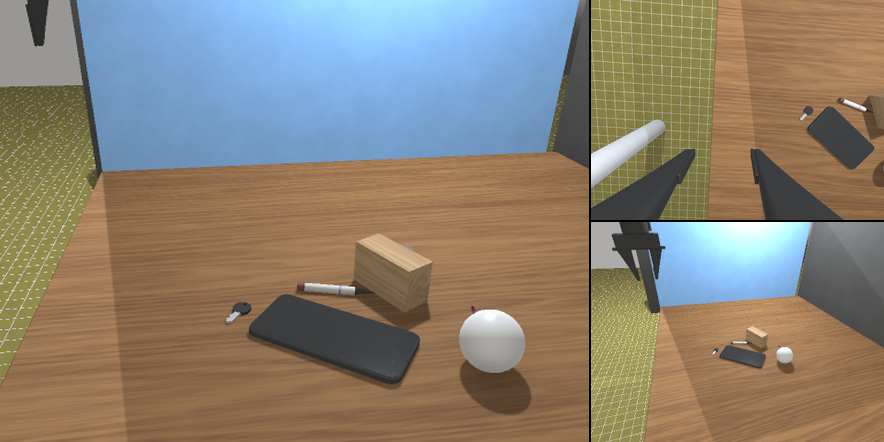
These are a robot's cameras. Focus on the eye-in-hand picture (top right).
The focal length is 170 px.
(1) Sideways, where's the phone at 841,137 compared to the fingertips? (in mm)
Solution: Right by 253 mm.
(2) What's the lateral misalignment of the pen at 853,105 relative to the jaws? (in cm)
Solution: Right by 27.3 cm.
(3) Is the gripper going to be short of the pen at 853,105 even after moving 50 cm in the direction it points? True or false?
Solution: False.
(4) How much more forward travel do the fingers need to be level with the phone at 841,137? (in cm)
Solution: 27.1 cm.
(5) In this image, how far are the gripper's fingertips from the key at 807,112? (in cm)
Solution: 32.5 cm.
